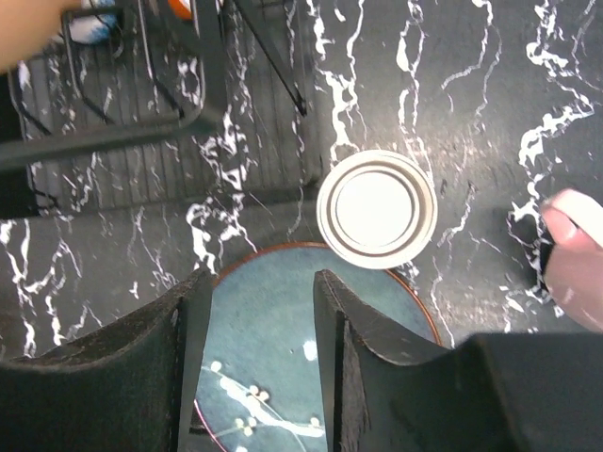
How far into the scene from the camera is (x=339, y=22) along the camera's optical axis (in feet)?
1.144

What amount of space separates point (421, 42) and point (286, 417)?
1.104ft

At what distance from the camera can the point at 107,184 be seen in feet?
1.279

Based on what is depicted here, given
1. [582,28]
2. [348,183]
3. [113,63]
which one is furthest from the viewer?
[113,63]

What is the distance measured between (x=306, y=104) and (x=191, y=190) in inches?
5.14

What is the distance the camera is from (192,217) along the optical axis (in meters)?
0.378

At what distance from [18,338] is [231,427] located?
0.256 metres

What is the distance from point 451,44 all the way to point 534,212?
15.0 centimetres

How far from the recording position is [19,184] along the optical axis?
365 millimetres

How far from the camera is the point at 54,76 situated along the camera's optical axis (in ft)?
1.290

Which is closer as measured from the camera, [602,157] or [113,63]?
[602,157]

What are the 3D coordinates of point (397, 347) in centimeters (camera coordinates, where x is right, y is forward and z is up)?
(1.8, 7.7, -2.3)

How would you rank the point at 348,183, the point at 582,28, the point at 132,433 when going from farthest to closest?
1. the point at 582,28
2. the point at 348,183
3. the point at 132,433

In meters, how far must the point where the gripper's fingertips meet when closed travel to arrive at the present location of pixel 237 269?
0.191

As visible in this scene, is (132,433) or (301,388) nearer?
(132,433)

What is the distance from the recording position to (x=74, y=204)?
0.397 meters

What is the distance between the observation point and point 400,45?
1.123 ft

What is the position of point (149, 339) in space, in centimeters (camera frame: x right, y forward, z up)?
(-3.1, 8.0, -2.3)

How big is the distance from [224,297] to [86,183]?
0.188 meters

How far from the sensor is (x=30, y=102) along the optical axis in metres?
0.399

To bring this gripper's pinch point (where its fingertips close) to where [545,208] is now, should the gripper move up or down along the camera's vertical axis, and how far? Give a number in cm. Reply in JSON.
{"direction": "up", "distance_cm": 3.0}

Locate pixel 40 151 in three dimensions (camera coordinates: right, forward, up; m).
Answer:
(-0.082, 0.123, 0.024)

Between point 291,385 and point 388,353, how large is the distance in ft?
0.992

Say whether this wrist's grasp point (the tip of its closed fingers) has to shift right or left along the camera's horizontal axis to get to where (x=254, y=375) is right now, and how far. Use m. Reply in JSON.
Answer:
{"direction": "left", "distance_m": 0.026}

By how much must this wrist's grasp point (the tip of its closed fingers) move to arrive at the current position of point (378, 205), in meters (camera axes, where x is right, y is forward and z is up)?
(0.067, 0.135, 0.033)

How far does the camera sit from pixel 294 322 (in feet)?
1.140

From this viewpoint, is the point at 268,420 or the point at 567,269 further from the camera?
the point at 268,420
